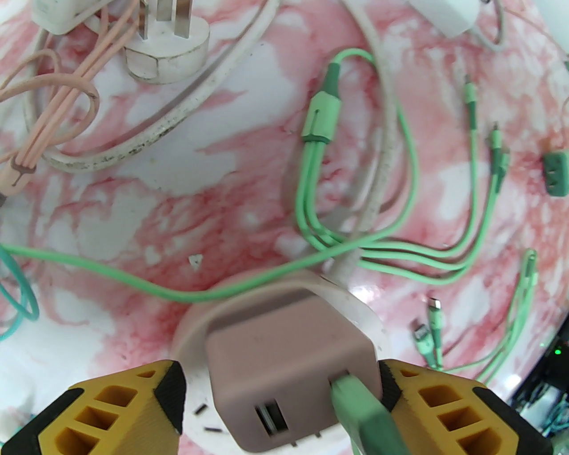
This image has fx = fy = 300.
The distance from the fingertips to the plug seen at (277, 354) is 25 mm.
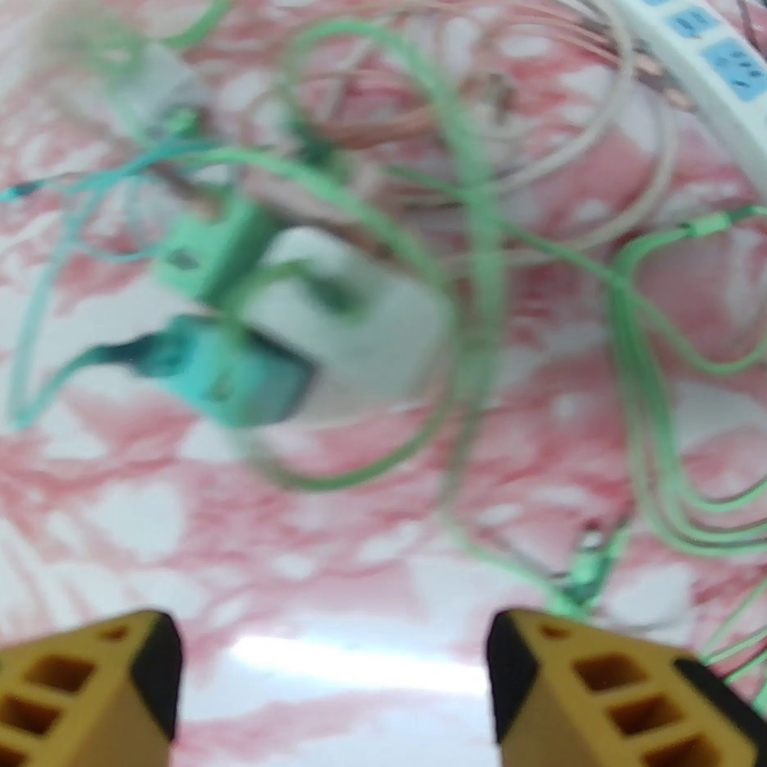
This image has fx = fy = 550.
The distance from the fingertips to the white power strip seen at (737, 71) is 281 mm.
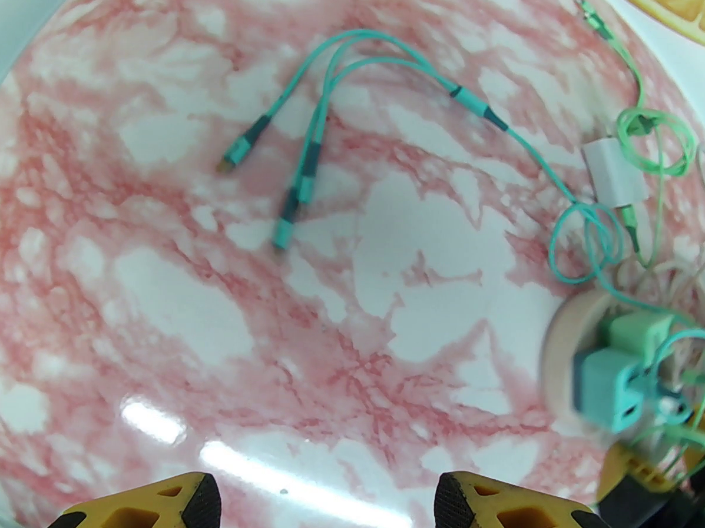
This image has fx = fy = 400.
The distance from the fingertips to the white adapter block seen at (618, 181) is 275 mm.
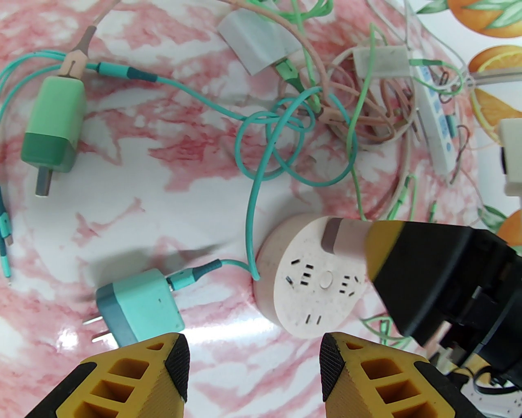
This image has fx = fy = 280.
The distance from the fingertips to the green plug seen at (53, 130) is 123 mm.
